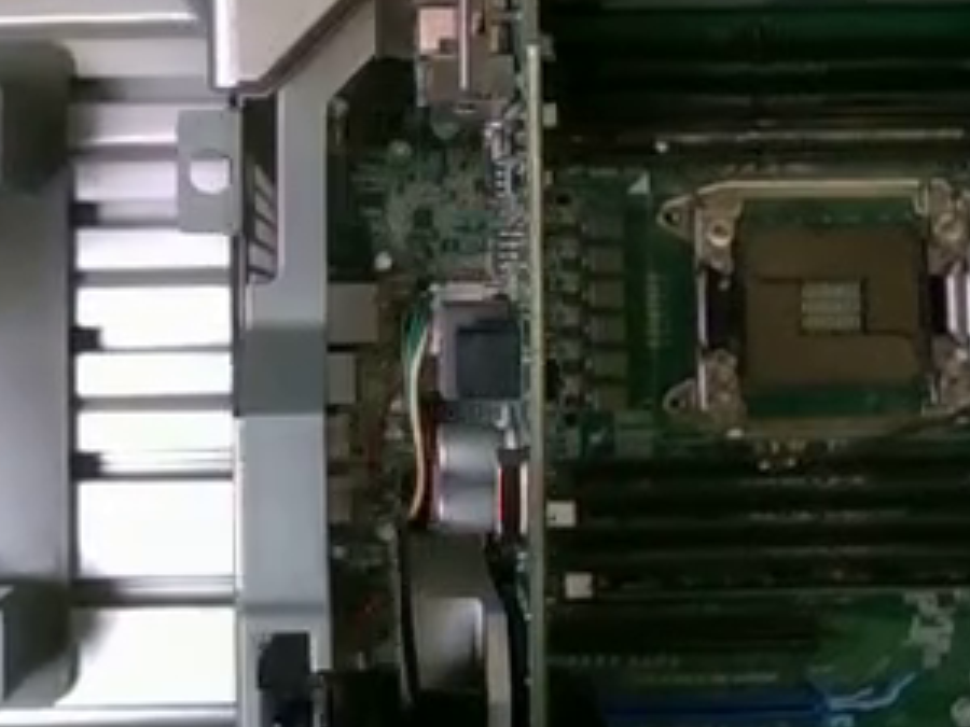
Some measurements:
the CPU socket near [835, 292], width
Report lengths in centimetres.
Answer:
The CPU socket near [835, 292]: about 8.0 cm.
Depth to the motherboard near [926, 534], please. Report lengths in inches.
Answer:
The motherboard near [926, 534] sits about 14.7 in away.
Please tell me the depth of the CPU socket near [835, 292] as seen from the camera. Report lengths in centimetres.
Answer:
Somewhere near 38.2 cm.
